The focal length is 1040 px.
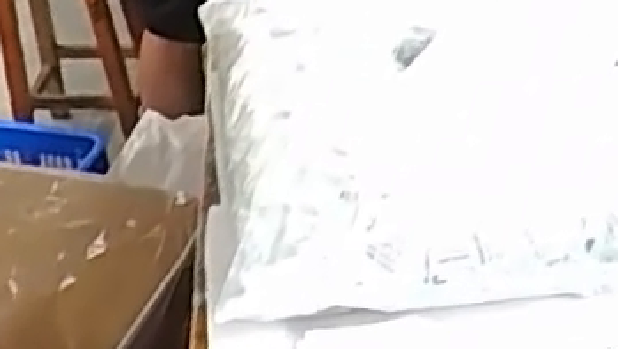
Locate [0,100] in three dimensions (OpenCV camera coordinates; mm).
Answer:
(-811, -195, 2787)

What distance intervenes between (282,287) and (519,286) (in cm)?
18.0

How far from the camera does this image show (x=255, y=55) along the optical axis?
1.00 meters

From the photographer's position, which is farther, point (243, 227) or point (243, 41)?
point (243, 41)

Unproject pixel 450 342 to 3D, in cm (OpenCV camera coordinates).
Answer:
(11.0, 13.0, 79.3)

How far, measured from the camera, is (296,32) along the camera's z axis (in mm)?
991

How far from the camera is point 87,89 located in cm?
246.4

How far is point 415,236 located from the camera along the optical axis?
76.4cm

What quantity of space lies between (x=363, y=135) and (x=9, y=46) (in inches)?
64.28

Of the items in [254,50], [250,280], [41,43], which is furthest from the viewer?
[41,43]

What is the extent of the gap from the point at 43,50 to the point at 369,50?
1813 mm

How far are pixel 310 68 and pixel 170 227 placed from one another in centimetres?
40.9

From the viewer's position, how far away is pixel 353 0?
1.05 metres

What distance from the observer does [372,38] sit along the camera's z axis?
95.9 cm

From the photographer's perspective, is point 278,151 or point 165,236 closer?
point 278,151

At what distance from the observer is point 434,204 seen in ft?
2.54

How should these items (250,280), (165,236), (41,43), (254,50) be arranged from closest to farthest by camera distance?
(250,280) → (254,50) → (165,236) → (41,43)

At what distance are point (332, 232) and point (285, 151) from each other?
95 millimetres

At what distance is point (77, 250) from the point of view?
128.6cm

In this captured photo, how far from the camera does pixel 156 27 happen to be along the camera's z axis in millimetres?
1928

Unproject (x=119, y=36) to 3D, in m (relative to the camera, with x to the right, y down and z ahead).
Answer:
(-0.447, -0.325, 2.495)

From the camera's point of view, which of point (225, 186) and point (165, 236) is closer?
point (225, 186)

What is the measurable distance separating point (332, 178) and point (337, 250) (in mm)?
59
